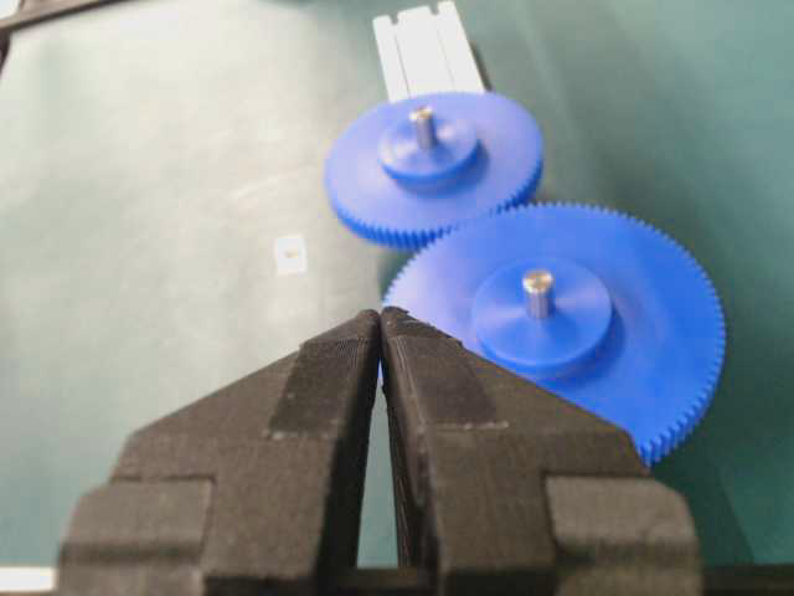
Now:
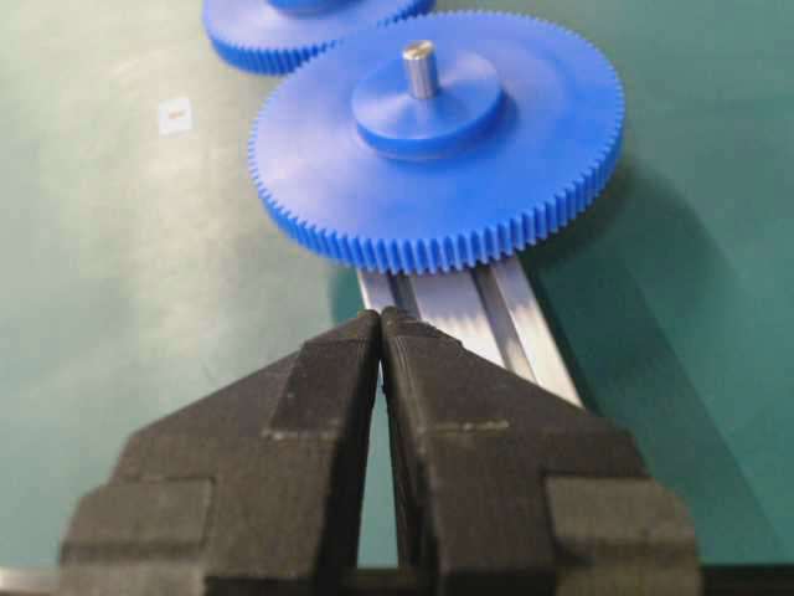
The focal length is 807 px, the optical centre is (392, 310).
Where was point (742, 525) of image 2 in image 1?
out of view
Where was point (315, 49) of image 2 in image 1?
[433, 234]
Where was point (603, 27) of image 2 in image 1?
[700, 198]
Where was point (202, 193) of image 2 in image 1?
hidden
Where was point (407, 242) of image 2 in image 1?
hidden
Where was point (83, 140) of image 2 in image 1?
[206, 273]
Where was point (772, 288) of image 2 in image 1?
out of view
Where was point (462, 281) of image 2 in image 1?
hidden
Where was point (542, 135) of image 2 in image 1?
[648, 365]
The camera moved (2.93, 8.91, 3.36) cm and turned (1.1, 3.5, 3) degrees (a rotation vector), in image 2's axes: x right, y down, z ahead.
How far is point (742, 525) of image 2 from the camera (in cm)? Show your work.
Match in image 1: out of view, so can't triangulate
Estimated depth ≈ 24.5 cm
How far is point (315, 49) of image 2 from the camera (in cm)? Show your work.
Match in image 1: (433, 234)
Lens distortion: small
Without the rotation = (433, 234) rotated by (-1.1, -3.5, -3) degrees = (380, 249)
Disparity in y = 249 − 49 = 200 px
Pixels from centre = 249 − 310 = -61 px
Depth = (focal length × move down − pixels from centre × move ahead) / disparity = (807 × 8.91 − (-61) × 3.36) / 200 = (7190.37 − (-204.96)) / 200 = 7395.33 / 200 = 37.0 cm
